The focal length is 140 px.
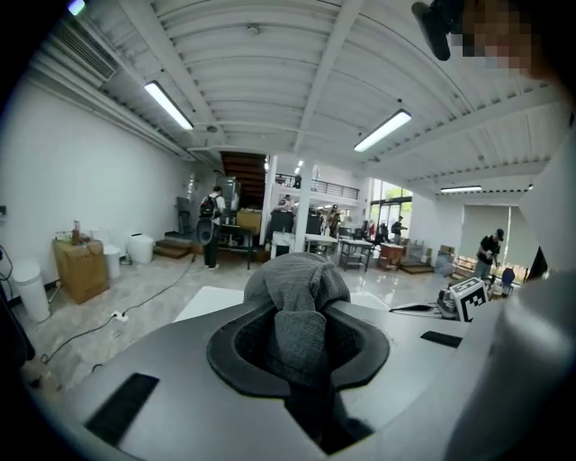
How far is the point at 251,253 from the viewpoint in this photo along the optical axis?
3105 mm

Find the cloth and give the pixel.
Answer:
[297, 298]

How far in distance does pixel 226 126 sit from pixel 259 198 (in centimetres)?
250.9

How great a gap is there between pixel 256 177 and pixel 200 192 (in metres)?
2.578

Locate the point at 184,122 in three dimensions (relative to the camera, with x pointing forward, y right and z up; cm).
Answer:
(153.1, -180.3, 177.4)

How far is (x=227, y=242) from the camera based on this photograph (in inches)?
118.33

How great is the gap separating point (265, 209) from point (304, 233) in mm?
1155

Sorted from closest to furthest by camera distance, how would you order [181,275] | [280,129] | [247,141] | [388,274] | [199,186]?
1. [181,275]
2. [280,129]
3. [247,141]
4. [388,274]
5. [199,186]

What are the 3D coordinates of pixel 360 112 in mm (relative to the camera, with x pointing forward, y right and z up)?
(1592, 1039, 1816)

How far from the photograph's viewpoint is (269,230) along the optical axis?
3.555 meters

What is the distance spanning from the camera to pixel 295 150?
291.4 cm

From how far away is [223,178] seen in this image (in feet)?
10.535

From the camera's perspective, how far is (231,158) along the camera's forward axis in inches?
135.54

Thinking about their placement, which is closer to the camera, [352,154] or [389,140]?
[389,140]

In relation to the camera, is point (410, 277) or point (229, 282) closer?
point (229, 282)

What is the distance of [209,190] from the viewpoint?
4773mm

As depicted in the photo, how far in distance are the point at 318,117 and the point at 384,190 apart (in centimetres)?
493.9

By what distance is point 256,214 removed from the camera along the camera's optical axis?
321.1 cm
